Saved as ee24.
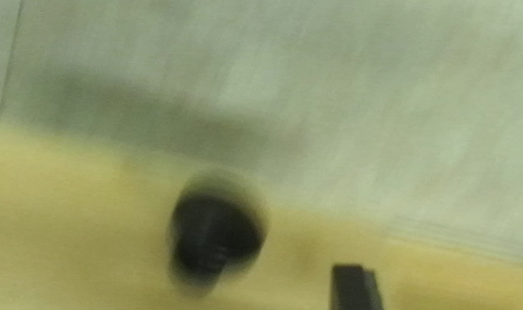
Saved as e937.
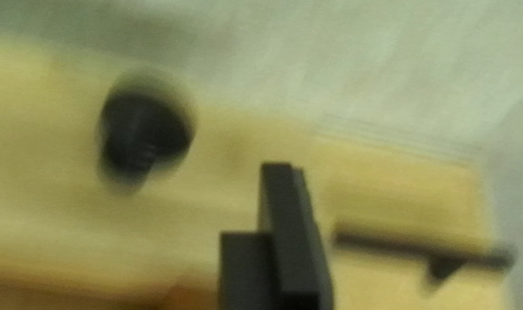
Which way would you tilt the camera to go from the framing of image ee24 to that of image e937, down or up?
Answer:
down
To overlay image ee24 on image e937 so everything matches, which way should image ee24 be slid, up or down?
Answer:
up
